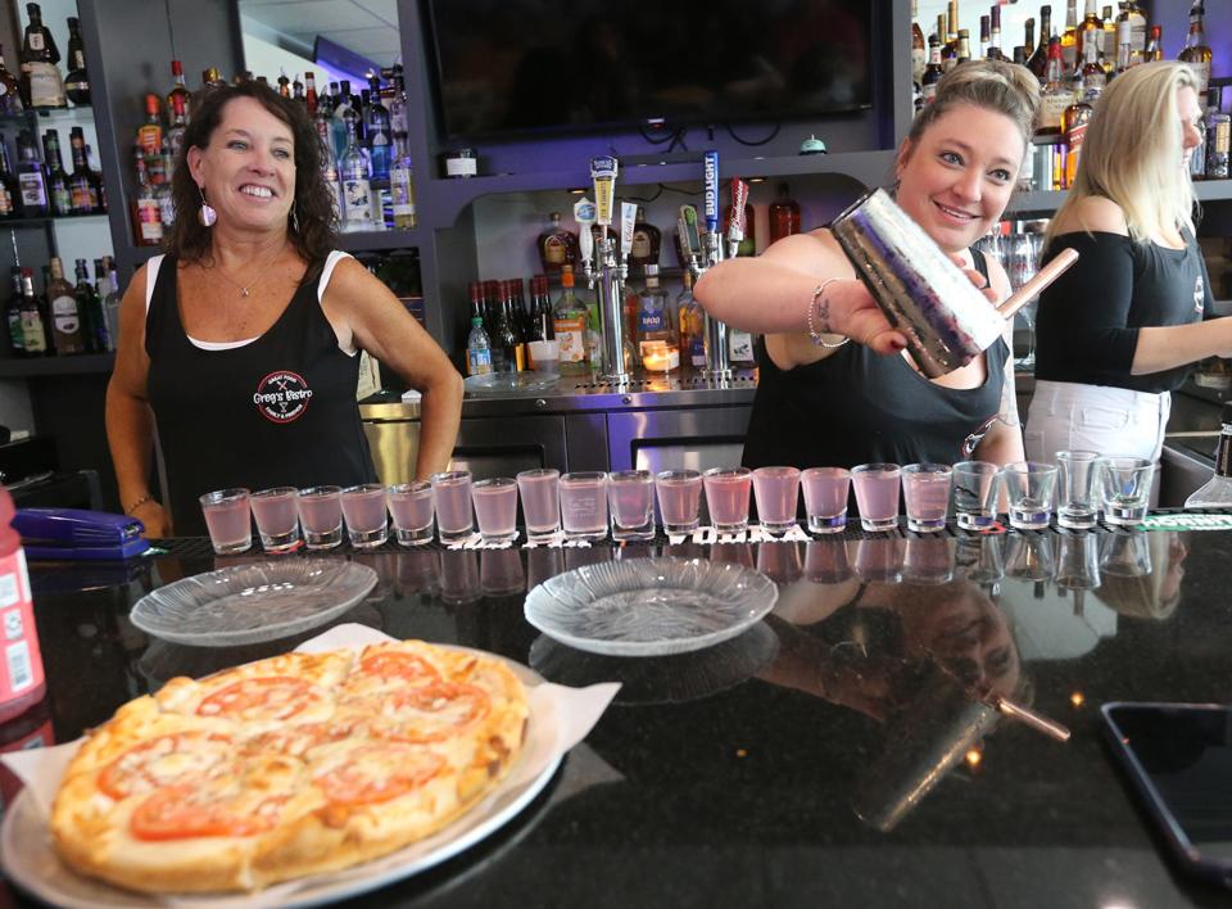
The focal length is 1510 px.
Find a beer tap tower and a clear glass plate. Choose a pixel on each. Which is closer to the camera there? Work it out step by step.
Beer tap tower: at (608, 268), depth ≈ 273.5 cm
Clear glass plate: at (651, 605), depth ≈ 126.2 cm
Compare the depths: 126.2 < 273.5
Closer to the camera: clear glass plate
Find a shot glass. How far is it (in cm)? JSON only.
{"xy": [1077, 489], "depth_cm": 142.7}
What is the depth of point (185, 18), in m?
3.112
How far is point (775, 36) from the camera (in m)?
2.926
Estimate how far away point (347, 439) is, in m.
1.989
